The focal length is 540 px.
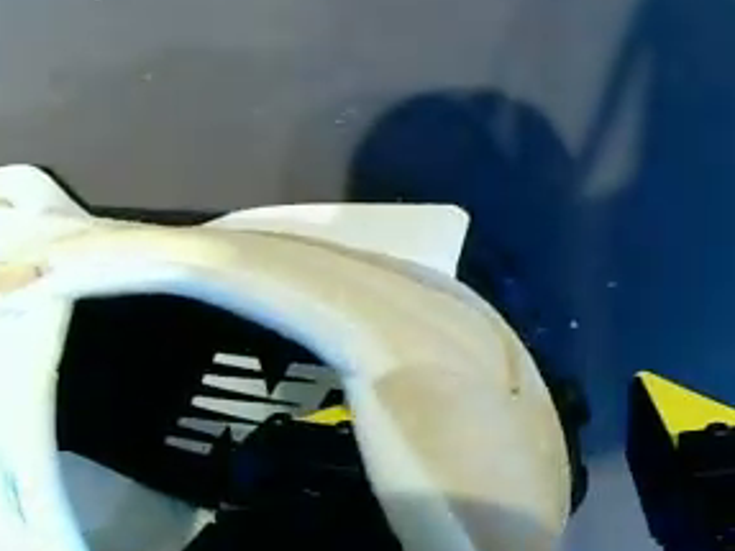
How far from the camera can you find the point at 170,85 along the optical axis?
0.164m

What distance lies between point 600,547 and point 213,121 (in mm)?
205

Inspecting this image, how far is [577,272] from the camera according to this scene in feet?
0.534

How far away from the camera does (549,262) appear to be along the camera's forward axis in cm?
16.3

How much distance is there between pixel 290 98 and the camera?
161 mm

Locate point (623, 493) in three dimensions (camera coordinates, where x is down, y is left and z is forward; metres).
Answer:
(0.086, -0.088, 0.174)

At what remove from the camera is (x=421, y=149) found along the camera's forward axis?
160mm

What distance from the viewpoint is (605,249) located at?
161mm

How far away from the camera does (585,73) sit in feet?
0.499

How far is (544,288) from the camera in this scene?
16.4 cm

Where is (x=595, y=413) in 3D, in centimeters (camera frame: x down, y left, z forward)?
(5.0, -7.5, 17.0)

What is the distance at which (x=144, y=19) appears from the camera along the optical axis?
161 millimetres

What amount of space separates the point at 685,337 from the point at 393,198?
11.1cm

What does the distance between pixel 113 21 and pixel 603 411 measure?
0.218m

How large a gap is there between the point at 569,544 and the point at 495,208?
13.1cm

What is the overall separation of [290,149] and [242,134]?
0.056 feet

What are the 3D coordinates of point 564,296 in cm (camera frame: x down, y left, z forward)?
(0.7, -6.2, 16.4)
